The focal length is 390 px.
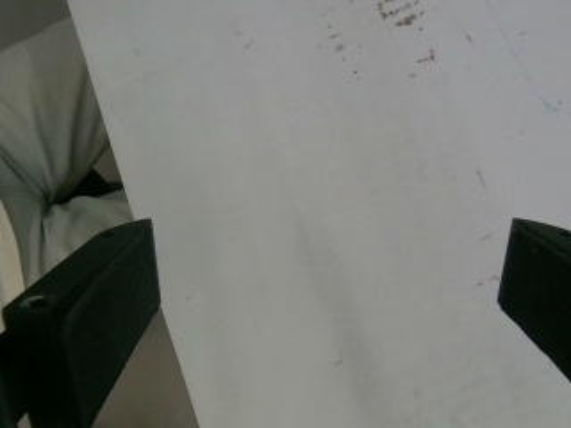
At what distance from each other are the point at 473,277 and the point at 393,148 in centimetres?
10.2

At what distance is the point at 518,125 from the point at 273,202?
18.0 centimetres

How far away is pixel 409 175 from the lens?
26.7 centimetres

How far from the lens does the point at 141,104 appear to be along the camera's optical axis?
290 mm

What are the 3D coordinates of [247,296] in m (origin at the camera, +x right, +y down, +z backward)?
(-0.026, 0.056, -0.262)

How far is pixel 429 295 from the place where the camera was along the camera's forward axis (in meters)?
0.25

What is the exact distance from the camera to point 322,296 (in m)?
0.26

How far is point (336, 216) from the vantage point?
0.873 feet

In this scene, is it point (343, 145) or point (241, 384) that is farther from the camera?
point (343, 145)

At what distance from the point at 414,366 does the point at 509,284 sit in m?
0.18

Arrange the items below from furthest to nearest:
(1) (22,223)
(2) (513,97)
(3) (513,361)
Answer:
(1) (22,223)
(2) (513,97)
(3) (513,361)

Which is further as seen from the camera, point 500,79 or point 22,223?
point 22,223

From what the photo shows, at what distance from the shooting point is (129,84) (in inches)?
11.53

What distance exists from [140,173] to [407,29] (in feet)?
0.73

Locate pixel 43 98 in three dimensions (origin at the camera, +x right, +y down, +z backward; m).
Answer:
(-0.276, -0.132, -0.446)

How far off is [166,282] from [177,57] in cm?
16.7

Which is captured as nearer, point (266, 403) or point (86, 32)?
point (266, 403)

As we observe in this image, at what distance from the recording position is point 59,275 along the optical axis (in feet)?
0.23

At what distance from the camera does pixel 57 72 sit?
0.45m

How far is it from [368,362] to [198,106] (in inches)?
8.45

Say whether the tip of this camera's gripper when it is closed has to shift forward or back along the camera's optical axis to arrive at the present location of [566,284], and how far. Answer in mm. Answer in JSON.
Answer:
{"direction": "back", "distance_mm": 37}

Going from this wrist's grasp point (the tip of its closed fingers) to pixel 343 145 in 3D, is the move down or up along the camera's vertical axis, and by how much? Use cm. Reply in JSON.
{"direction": "up", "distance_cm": 5.5}

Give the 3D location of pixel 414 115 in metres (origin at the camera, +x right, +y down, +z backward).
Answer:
(0.092, -0.070, -0.274)

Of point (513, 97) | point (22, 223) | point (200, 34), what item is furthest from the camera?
point (22, 223)

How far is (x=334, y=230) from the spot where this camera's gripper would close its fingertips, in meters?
0.15

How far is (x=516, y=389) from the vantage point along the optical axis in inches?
9.48

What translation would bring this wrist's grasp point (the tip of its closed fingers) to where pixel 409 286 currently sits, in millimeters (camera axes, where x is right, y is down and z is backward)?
(72, 41, -143)
